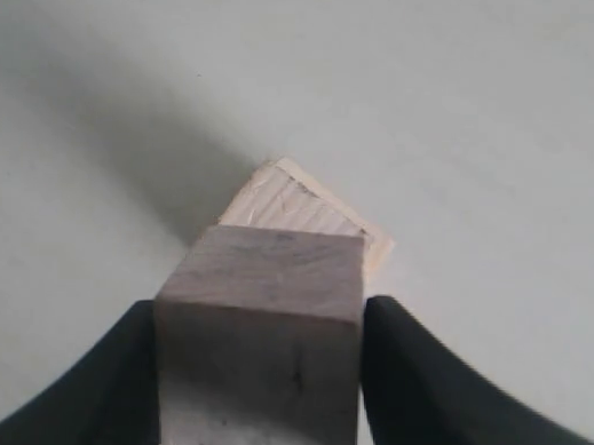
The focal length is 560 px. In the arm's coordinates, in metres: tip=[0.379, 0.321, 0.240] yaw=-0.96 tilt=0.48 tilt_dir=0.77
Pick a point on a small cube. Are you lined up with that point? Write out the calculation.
Small cube: pixel (261, 365)
Going straight down, the gripper lands at: (264, 342)
Gap right in the image ≈ 0.000 m
Gap up in the image ≈ 0.000 m
Image right, in the arm's axes = (cos(yaw), sin(yaw)) = (cos(-0.96), sin(-0.96)) = (0.574, -0.819)
Image up, in the arm's axes = (-sin(yaw), cos(yaw)) = (0.819, 0.574)
Move = gap right × image right + gap up × image up = 0.000 × (0.574, -0.819) + 0.000 × (0.819, 0.574) = (0.000, 0.000) m
Goal = tip + move = (0.379, 0.321) + (0.000, 0.000) = (0.379, 0.321) m
Length of the move = √(0.000² + 0.000²) = 0.000 m
Lined up (within 0.02 m)? 0.000 < 0.02, so yes
